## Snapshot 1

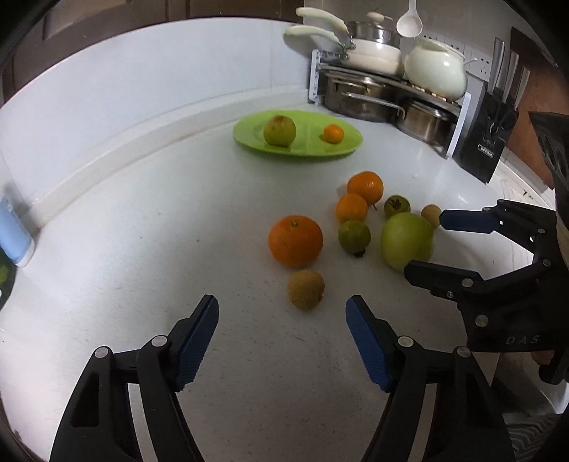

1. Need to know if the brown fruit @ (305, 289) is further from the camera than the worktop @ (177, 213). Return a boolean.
false
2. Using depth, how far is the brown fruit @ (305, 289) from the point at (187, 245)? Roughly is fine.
12 centimetres
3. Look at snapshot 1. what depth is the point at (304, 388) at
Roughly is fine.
11 centimetres
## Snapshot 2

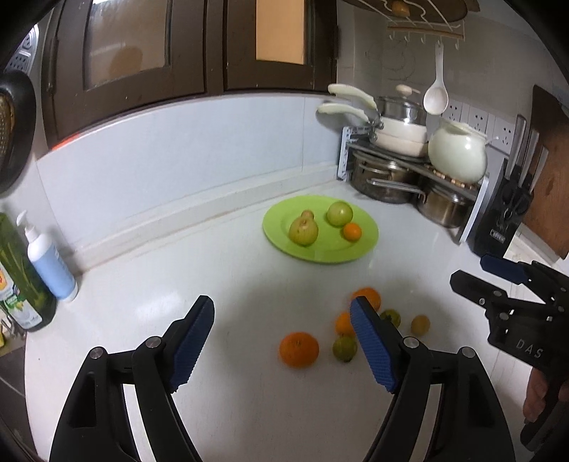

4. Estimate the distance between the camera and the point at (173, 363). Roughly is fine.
6 centimetres
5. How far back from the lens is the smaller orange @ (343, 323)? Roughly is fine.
23 centimetres
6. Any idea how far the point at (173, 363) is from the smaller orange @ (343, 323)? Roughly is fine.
21 centimetres
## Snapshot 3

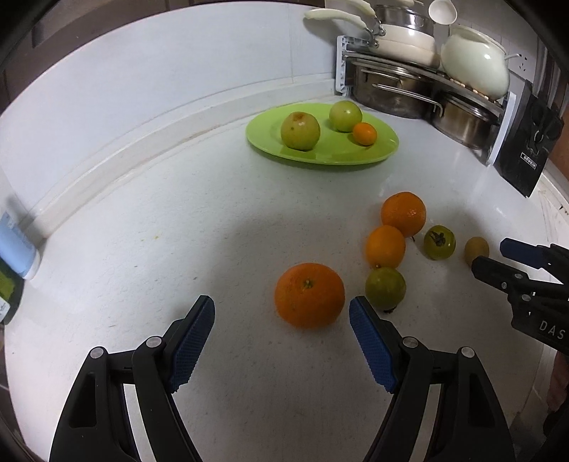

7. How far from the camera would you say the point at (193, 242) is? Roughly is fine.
18 centimetres
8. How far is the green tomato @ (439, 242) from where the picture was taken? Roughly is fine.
14 centimetres
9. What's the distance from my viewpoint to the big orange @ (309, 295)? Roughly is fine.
11 centimetres
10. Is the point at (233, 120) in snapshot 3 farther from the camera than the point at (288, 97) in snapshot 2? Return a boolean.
false
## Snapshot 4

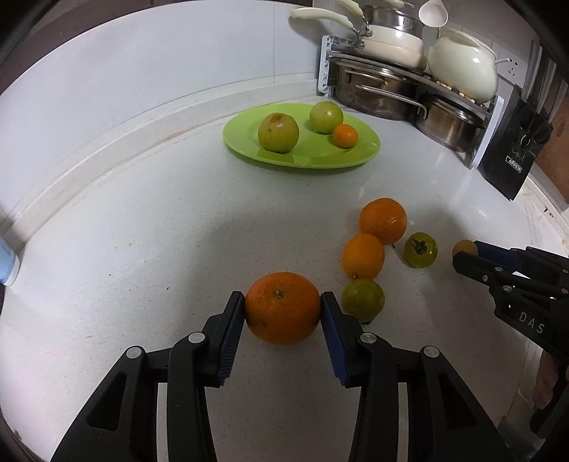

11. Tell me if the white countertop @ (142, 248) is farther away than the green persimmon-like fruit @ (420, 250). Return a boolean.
true
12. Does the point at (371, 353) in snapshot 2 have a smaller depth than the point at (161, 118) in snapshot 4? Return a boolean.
true
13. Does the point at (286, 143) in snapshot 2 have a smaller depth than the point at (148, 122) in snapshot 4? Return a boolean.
false
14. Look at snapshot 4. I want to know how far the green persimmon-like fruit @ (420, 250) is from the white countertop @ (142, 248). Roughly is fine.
23 centimetres
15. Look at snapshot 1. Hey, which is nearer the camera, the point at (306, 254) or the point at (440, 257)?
the point at (306, 254)
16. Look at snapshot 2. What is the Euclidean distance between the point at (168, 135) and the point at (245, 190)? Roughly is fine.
21 centimetres
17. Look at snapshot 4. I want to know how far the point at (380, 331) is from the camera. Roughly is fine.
13 centimetres
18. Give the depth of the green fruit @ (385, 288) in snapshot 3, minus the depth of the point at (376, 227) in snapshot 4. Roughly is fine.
-3 centimetres
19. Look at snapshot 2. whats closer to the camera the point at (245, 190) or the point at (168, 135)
the point at (168, 135)
